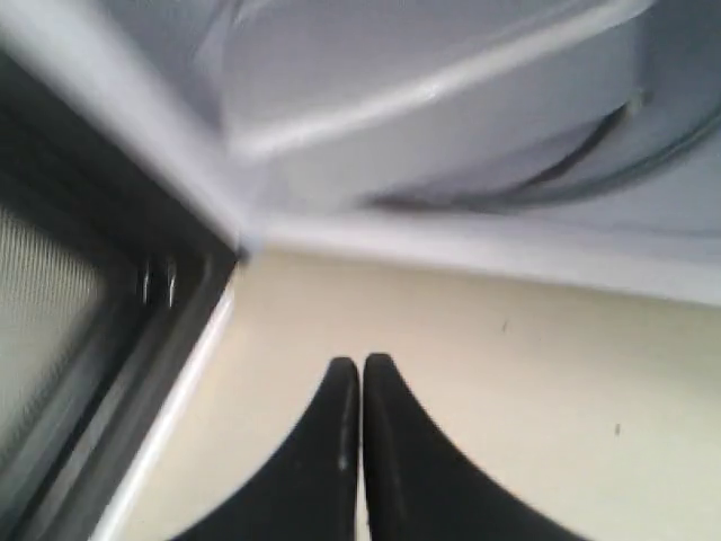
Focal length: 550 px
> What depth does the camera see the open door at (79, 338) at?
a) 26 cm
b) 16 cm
a)
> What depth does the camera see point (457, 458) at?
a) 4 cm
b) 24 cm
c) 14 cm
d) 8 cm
d)
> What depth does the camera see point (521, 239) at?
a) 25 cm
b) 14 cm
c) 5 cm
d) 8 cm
a)
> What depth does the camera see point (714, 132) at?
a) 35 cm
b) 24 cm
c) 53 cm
b)
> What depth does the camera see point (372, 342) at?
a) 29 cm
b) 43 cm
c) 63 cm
a)
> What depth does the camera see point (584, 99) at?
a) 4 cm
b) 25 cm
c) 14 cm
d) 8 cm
b)
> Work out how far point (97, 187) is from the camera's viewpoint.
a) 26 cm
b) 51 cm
a)
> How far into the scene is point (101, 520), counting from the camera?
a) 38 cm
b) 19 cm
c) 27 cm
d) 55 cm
c)
